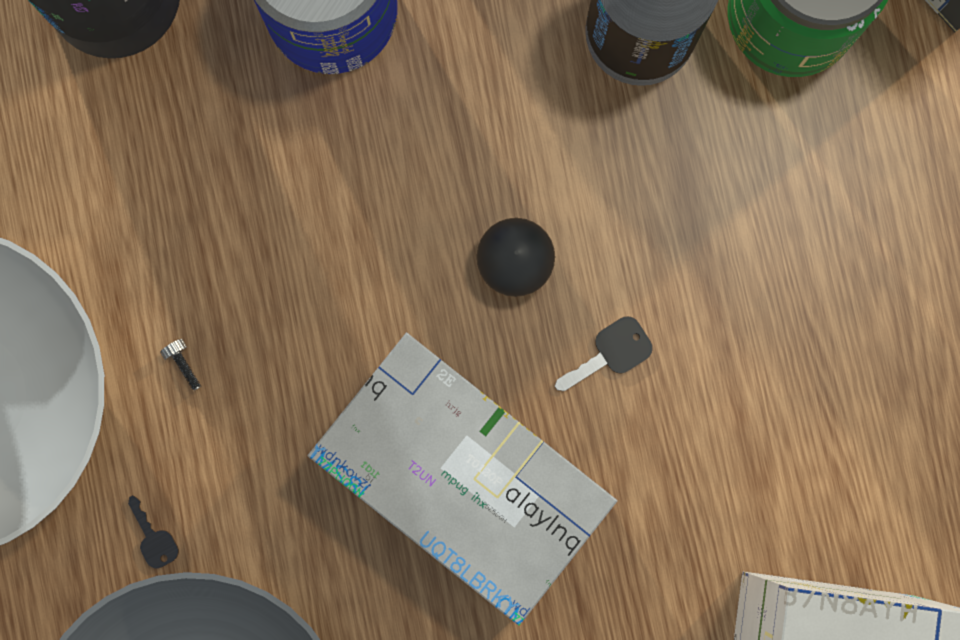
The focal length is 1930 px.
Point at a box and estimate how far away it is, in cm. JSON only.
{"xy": [462, 478], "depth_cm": 98.7}
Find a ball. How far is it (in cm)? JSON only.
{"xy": [515, 257], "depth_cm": 102.5}
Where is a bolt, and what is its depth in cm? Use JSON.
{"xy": [181, 362], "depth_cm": 105.3}
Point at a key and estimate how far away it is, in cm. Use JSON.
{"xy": [153, 539], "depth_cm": 105.1}
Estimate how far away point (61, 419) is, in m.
1.048
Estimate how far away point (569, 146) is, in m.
1.073
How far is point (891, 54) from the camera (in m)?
1.077
